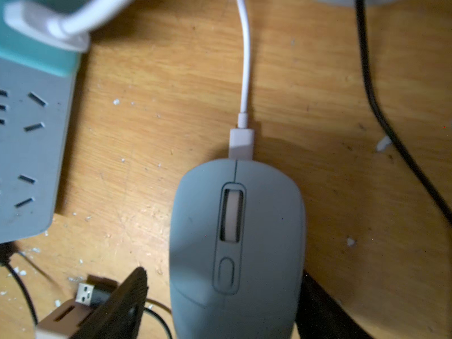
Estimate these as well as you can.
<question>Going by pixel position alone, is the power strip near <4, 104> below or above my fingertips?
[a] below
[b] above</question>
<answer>[b] above</answer>
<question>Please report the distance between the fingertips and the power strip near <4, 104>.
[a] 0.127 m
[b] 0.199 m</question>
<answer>[a] 0.127 m</answer>
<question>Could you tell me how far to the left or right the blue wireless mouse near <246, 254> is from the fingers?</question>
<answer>0.012 m right</answer>
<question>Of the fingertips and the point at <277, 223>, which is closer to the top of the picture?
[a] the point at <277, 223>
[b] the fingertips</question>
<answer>[a] the point at <277, 223></answer>
